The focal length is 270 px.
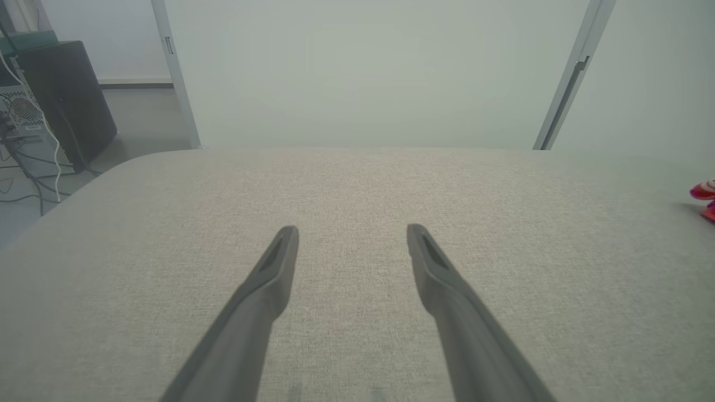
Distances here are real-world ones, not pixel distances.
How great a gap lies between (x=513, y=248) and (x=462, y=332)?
22.8 cm

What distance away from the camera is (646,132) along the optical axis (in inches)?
31.21

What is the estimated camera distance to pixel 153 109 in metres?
1.898

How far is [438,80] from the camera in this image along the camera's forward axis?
0.657 m

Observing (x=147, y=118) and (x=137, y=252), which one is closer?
(x=137, y=252)

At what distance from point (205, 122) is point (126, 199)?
1.398ft

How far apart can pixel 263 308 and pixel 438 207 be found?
0.254 metres

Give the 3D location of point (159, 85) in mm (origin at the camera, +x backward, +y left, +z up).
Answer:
(-2155, 1545, 867)

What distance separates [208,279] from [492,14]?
2.372 ft

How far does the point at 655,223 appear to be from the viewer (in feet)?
0.991

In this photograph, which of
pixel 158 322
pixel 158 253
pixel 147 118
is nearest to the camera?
pixel 158 322

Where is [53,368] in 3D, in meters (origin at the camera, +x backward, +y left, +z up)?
(-0.164, 0.194, -0.114)

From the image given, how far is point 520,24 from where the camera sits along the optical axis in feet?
1.968

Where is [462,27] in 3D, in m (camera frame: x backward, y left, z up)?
(-0.594, -0.241, 0.366)

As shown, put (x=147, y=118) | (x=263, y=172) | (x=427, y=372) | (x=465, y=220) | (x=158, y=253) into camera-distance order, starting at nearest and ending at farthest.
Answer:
(x=427, y=372), (x=158, y=253), (x=465, y=220), (x=263, y=172), (x=147, y=118)

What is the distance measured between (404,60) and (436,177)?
0.390 meters

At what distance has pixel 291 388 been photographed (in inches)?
6.40

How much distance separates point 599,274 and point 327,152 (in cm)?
35.9

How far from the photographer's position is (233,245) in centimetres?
25.1

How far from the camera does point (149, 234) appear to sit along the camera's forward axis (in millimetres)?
263

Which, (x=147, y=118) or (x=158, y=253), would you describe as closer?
(x=158, y=253)

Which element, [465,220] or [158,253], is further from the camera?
[465,220]

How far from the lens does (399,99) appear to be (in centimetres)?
67.7
